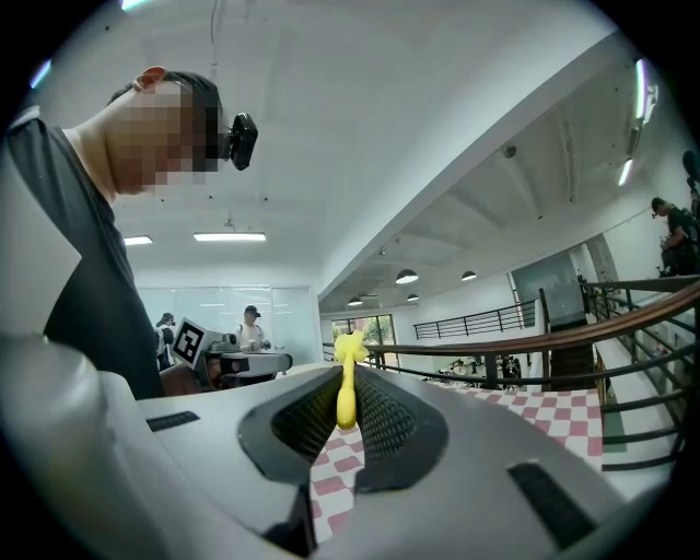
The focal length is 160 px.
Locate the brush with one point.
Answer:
(351,352)

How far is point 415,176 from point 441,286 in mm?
5423

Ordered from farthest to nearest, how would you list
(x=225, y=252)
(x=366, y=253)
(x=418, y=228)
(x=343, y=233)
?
(x=418, y=228)
(x=225, y=252)
(x=343, y=233)
(x=366, y=253)

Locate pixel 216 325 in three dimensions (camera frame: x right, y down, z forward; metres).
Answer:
(-2.570, 0.785, 2.578)

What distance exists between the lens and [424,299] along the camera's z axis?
641.0 cm

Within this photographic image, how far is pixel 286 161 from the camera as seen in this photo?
1957mm

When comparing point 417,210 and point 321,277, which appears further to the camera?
point 321,277

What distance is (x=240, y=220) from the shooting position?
2753 millimetres

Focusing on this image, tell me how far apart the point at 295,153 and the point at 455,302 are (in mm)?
6336

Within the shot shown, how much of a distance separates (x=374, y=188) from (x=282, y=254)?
2577 mm

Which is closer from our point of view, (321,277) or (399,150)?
(399,150)

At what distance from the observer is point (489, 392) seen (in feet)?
1.978

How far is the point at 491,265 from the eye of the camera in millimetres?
4212

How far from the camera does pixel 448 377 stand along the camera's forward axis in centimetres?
95.6

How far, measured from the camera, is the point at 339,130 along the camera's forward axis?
1.657 meters

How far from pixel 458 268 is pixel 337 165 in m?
5.063

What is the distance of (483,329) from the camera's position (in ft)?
14.762

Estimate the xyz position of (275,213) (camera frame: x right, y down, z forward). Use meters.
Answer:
(-1.438, -1.338, 2.828)
